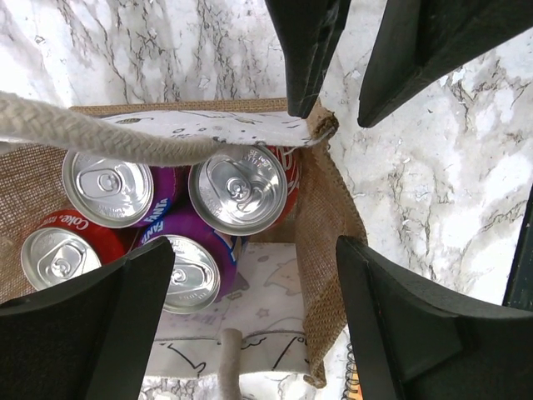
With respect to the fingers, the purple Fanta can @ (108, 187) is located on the left.
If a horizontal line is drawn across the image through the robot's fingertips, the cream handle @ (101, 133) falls above it.
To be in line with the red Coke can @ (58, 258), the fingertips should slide 12.3 centimeters to the left.
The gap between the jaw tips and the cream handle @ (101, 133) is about 8.3 centimeters.
